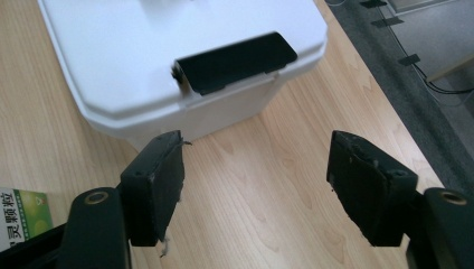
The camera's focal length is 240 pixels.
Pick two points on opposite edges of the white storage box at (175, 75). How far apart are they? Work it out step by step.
Real size ~ 15.4 cm
Opposite edges: (64, 75), (297, 75)
Apparent size = 297 - 64 = 233 px
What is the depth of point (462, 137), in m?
1.166
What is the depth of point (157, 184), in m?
0.069
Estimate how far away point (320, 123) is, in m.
0.320
